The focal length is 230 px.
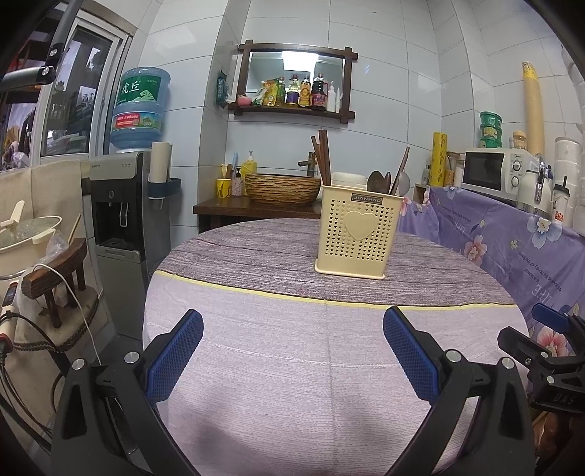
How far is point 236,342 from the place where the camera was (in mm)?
221

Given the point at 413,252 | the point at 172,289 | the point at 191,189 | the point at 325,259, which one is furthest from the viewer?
the point at 191,189

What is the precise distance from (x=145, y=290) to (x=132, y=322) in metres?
0.263

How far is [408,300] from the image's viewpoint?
326 mm

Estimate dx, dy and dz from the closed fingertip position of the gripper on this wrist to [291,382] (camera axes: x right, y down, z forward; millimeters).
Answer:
(-1, 90, 48)

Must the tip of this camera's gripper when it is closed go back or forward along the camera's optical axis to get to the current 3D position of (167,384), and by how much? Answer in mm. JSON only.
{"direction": "back", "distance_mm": 67}

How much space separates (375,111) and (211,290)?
145.2 centimetres

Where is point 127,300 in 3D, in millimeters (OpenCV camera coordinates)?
(-806, 263, 848)

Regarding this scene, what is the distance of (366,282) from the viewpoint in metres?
0.377

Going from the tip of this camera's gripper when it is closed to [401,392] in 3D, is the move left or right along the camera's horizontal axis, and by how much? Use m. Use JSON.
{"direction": "right", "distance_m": 0.103}

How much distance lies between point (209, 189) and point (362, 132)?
0.996 metres

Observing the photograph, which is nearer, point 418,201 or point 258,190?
point 258,190

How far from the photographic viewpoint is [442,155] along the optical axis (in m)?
1.072

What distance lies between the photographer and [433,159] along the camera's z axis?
3.706 feet

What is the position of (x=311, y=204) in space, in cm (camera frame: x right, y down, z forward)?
(9.2, -20.5, 110.2)

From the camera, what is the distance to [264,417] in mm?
140

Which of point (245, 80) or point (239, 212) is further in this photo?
point (245, 80)

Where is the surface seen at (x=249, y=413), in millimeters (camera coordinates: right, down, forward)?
(-35, 134, 141)

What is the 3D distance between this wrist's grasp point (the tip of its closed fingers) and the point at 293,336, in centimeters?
12.9

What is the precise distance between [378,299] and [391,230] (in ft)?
0.394

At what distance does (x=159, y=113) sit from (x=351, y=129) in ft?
3.614

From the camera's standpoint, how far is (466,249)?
790 millimetres

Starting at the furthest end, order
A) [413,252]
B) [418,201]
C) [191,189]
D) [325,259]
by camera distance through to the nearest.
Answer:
[418,201] > [191,189] > [413,252] > [325,259]

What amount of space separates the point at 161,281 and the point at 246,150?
1179 millimetres

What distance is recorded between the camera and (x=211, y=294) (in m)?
0.304

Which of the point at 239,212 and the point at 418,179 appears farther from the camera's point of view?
the point at 418,179

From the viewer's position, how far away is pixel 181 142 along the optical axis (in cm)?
90.2
